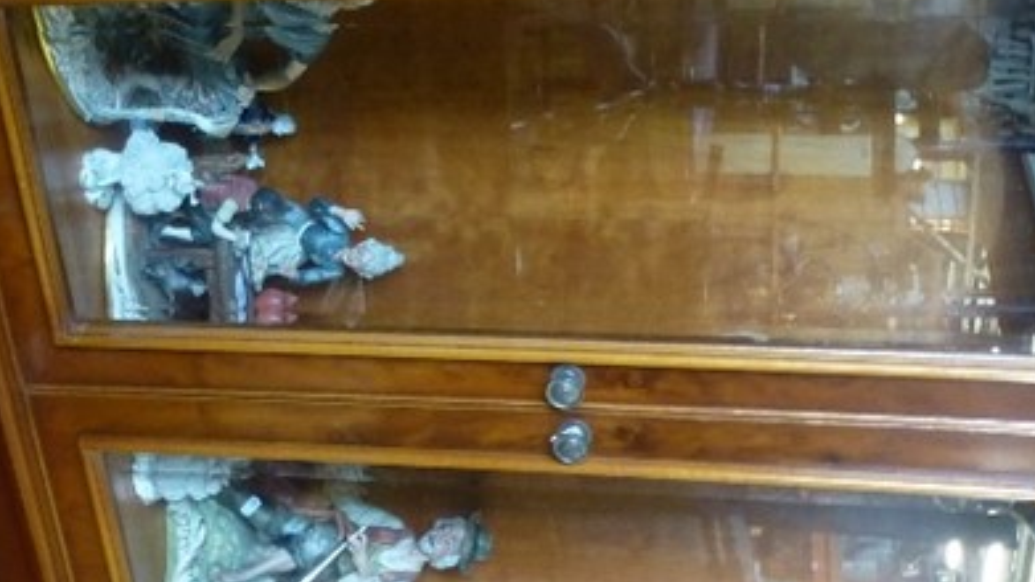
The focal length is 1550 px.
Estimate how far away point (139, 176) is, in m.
1.036
